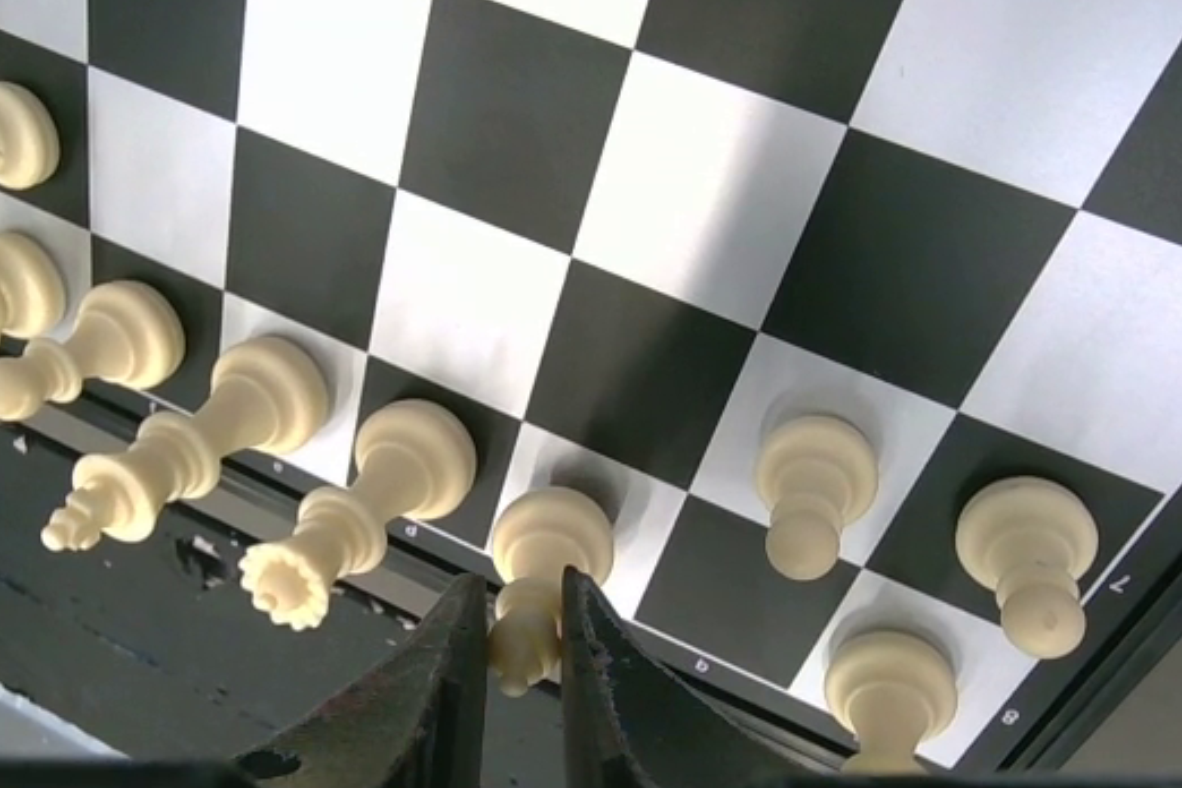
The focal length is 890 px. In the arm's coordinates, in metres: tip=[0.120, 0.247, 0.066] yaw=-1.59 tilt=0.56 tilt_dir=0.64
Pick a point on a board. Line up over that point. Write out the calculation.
Board: pixel (635, 193)
Spot straight below the gripper: (534, 580)
Error right in the image ≈ 0.006 m
Error up in the image ≈ 0.061 m
Image right, in the arm's axes = (cos(yaw), sin(yaw)) = (cos(-1.59), sin(-1.59)) = (-0.019, -1.000)
Image up, in the arm's axes = (-sin(yaw), cos(yaw)) = (1.000, -0.019)
Move = error right × image right + error up × image up = 0.006 × (-0.019, -1.000) + 0.061 × (1.000, -0.019) = (0.061, -0.007) m
New position = tip + move = (0.120, 0.247) + (0.061, -0.007) = (0.181, 0.240) m
Length of the move = √(0.061² + (-0.007)²) = 0.061 m
Lined up before moving (within 0.02 m)? 0.061 ≥ 0.02, so no
